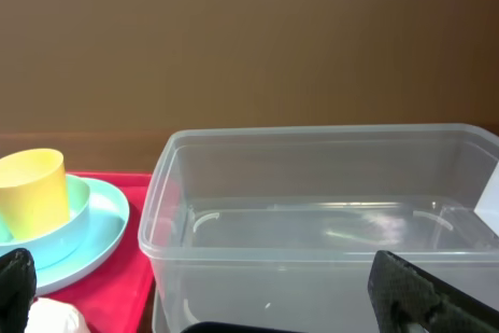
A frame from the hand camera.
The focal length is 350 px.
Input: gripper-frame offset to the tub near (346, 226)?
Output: 153 millimeters right, then 170 millimeters down, then 229 millimeters forward
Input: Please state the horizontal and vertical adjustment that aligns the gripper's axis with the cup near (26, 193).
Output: 164 millimeters left, then 109 millimeters down
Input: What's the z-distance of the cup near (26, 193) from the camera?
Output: Roughly 321 millimeters
